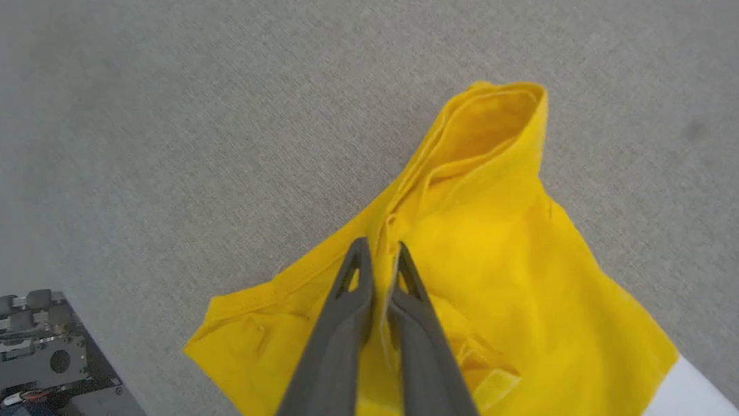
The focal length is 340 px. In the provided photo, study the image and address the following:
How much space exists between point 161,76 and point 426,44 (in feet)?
0.521

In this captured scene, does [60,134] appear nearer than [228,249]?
No

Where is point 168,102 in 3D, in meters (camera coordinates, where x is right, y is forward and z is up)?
(-0.118, 0.199, 0.062)

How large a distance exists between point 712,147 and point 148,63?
32.5cm

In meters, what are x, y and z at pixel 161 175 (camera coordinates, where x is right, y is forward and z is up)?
(-0.118, 0.191, 0.018)

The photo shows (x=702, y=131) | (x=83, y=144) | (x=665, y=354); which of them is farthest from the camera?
(x=83, y=144)

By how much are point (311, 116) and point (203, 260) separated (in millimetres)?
97

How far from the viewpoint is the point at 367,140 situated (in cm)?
18.3

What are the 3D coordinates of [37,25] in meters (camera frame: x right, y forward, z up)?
(-0.228, 0.223, 0.126)

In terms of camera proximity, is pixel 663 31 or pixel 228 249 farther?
pixel 663 31

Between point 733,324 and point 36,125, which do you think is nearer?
point 733,324

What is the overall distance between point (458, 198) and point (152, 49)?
0.678 feet

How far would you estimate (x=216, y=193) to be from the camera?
0.605ft

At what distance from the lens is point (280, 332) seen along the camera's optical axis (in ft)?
0.493

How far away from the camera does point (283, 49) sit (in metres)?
0.200

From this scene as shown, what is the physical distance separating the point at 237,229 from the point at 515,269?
0.453 feet

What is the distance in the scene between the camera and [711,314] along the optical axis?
15.6cm

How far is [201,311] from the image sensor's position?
0.570 ft

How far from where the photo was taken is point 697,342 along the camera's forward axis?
0.154m

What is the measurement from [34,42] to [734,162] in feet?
1.426

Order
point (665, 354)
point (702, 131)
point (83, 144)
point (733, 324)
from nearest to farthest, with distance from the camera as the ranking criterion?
point (665, 354) < point (733, 324) < point (702, 131) < point (83, 144)

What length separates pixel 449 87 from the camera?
0.619 feet

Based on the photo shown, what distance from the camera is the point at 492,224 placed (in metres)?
0.149
